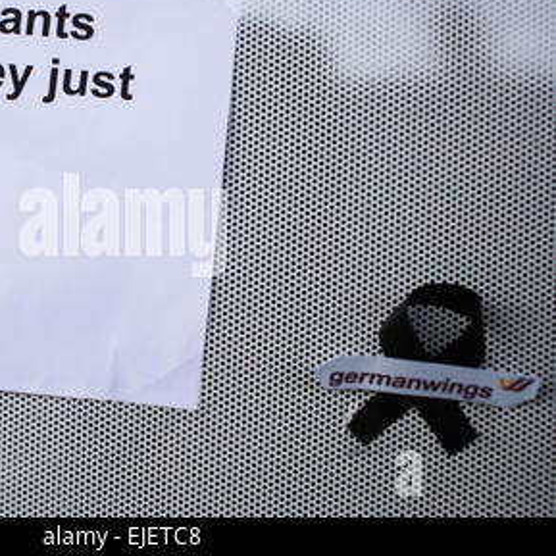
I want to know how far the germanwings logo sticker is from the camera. 50.4 cm
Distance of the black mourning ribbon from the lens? 50.4 cm
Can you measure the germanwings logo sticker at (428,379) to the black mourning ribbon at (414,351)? 1.2 cm
